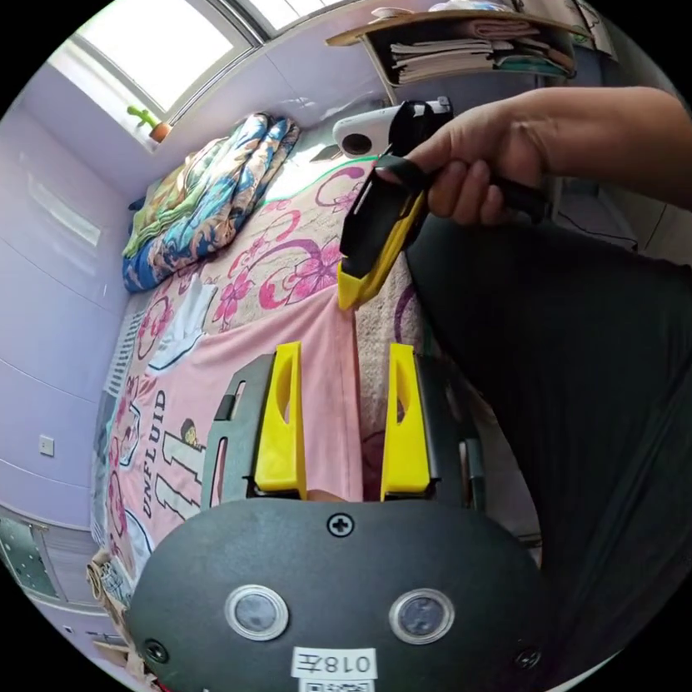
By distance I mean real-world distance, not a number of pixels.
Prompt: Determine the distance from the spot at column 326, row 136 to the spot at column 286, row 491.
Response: 1.135 m

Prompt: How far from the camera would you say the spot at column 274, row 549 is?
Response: 0.041 m

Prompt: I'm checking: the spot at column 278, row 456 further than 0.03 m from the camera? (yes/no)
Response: yes

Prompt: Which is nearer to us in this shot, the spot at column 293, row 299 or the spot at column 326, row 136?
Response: the spot at column 293, row 299

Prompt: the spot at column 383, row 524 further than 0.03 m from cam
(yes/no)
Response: yes

